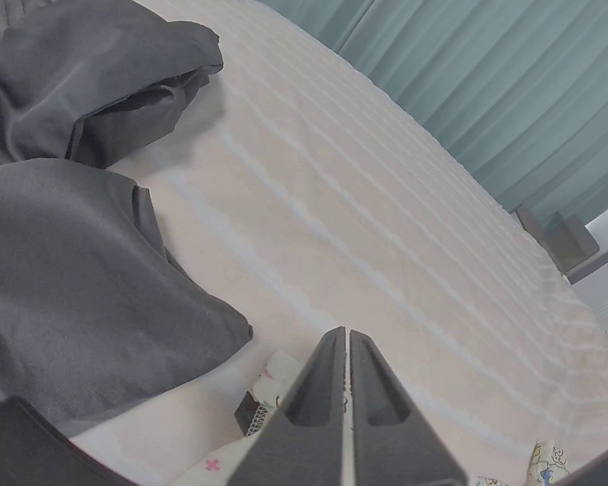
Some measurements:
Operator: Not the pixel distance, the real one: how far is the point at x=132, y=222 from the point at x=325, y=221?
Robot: 6.9 inches
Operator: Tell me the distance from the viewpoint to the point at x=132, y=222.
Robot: 4.3 inches
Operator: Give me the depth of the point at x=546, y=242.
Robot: 33.6 inches
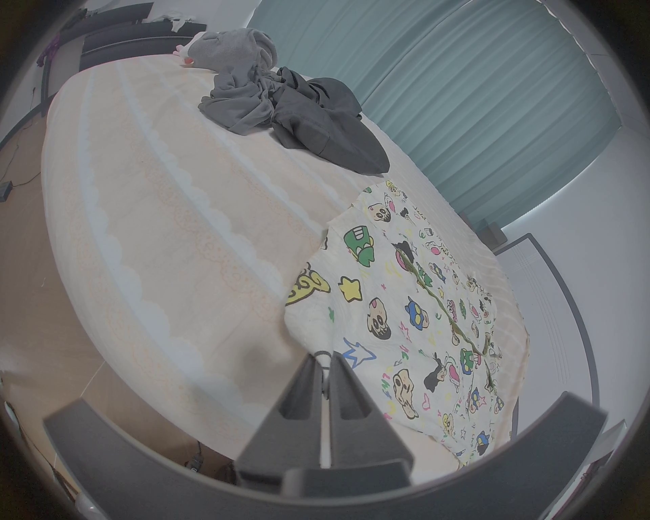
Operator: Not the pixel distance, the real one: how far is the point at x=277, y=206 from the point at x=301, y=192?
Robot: 1.8 inches
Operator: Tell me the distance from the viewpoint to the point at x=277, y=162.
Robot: 8.0 inches
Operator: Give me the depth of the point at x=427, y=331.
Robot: 8.2 inches
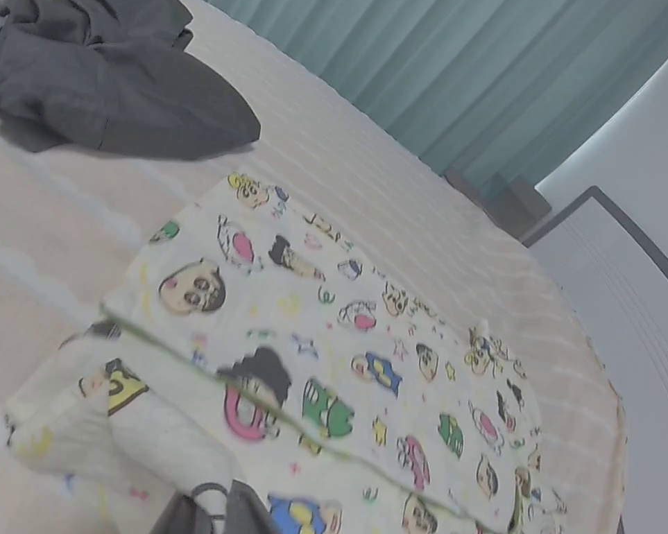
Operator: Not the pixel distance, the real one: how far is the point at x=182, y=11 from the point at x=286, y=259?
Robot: 14.6 inches
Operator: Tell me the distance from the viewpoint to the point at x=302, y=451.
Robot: 8.1 inches
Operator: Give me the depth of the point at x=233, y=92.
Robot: 15.1 inches
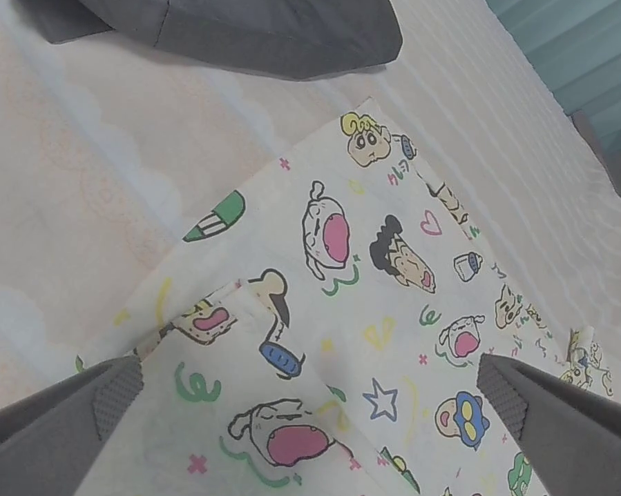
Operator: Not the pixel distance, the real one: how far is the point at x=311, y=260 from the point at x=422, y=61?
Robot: 12.4 inches
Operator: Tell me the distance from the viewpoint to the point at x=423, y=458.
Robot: 7.9 inches
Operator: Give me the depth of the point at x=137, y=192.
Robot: 5.8 inches
